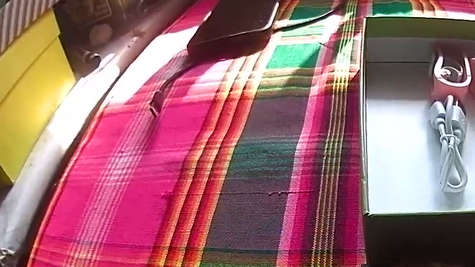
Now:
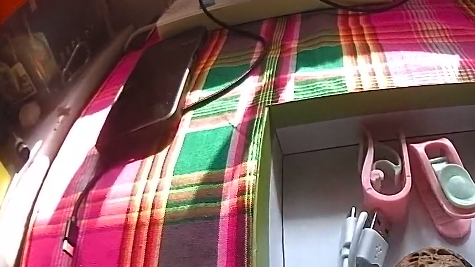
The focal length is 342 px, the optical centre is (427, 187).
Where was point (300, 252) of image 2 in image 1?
[379, 119]
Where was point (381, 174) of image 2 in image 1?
[448, 72]
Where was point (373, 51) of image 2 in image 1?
[437, 9]
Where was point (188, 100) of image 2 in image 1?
[277, 25]
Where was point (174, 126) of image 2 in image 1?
[265, 39]
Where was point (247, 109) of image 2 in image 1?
[333, 34]
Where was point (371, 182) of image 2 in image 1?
[441, 75]
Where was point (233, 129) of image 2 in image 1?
[321, 45]
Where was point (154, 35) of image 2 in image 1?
out of view
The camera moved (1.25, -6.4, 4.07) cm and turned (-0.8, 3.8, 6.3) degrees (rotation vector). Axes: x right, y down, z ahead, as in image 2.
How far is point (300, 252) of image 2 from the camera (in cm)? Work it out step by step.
Match in image 1: (379, 119)
Lens distortion: too large to triangulate
Depth ≈ 13.8 cm
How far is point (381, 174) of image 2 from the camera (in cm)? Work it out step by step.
Match in image 1: (448, 72)
Lens distortion: too large to triangulate
Depth ≈ 14.7 cm
